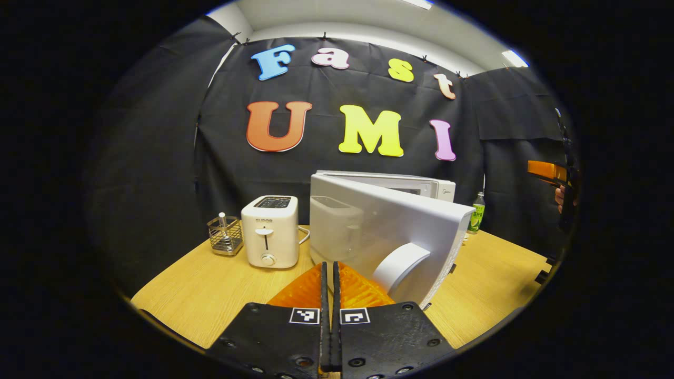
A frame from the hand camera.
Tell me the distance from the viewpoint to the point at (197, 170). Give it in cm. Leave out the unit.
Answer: 63.4
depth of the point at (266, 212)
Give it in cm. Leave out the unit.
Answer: 32.7
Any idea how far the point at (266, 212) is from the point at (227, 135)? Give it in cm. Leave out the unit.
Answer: 63.5
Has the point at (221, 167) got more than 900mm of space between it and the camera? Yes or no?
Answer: no
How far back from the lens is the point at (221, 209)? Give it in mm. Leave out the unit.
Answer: 706
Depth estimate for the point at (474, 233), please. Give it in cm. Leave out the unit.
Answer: 54.4
